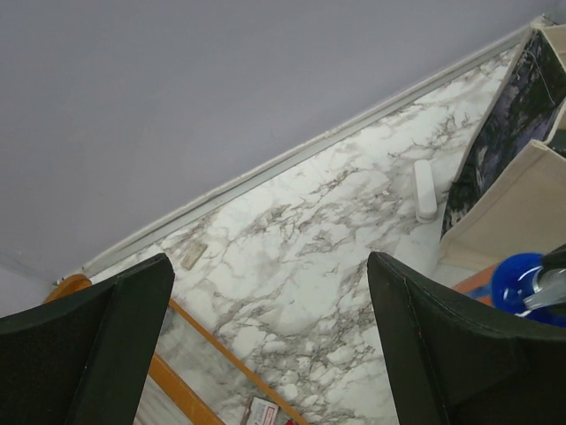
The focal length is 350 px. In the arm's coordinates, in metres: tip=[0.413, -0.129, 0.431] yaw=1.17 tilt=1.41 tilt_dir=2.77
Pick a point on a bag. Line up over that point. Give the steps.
Bag: pixel (506, 205)
Going straight down, the gripper lands at: (333, 373)
Offset right in the picture: about 0.201 m
Offset up in the picture: about 0.126 m
Picture right, in the arm's axes = (cos(yaw), sin(yaw)) = (cos(1.17), sin(1.17)) = (0.390, 0.921)
Picture up, in the arm's axes = (-sin(yaw), cos(yaw)) = (-0.921, 0.390)
Move = offset right * picture right + offset up * picture up = 0.201 * (0.390, 0.921) + 0.126 * (-0.921, 0.390) = (-0.038, 0.234) m
Goal = tip + move = (0.413, -0.129) + (-0.038, 0.234) = (0.375, 0.105) m
Length of the move = sqrt((-0.038)^2 + 0.234^2) = 0.237 m
Lined up before the move (within 0.02 m)? 0.237 >= 0.02, so no
